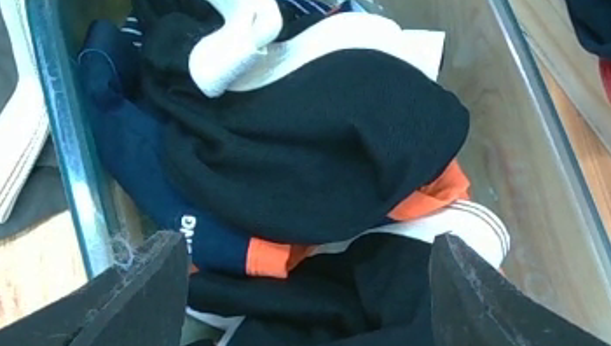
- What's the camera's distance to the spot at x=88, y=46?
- 380 mm
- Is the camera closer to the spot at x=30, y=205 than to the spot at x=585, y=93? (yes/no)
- Yes
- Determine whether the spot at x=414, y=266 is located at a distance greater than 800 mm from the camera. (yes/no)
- No
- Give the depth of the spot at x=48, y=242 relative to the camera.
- 404 mm
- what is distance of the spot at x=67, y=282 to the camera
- 400 mm
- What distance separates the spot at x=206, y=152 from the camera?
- 356 mm
